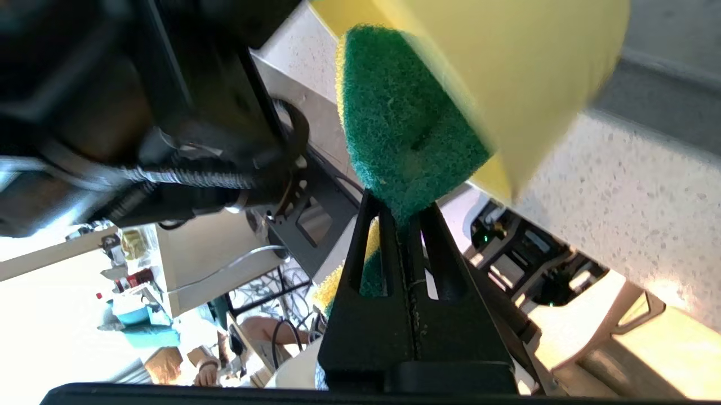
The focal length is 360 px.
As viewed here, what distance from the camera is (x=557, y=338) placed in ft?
3.288

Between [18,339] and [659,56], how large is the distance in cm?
455.3

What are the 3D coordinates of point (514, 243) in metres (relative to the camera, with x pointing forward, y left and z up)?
(0.966, -0.411, -0.105)

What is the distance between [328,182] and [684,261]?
383mm

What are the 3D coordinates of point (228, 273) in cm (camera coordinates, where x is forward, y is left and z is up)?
(180.8, 66.0, -34.4)

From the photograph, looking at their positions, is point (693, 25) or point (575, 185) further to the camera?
point (575, 185)

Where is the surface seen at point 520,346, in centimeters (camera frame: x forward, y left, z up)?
(42.6, -19.0, -16.8)

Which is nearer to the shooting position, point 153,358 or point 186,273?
point 186,273

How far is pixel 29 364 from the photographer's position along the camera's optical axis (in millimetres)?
3320

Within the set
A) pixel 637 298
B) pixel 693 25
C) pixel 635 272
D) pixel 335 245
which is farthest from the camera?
pixel 637 298

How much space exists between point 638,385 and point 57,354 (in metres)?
4.542

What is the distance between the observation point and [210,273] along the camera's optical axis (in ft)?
5.791

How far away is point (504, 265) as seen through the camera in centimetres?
98.3

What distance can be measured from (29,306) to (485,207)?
3.995 metres

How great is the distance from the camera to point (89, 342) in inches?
144.16

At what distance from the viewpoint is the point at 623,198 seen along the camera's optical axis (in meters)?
0.259

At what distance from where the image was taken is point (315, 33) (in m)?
0.421

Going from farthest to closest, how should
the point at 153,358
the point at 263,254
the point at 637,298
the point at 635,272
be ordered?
the point at 153,358 → the point at 263,254 → the point at 637,298 → the point at 635,272

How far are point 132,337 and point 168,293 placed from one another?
2.936 m

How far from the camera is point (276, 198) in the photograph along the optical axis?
533 mm

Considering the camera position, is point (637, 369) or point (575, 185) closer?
point (575, 185)

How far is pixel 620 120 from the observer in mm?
247

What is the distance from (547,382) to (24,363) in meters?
4.532
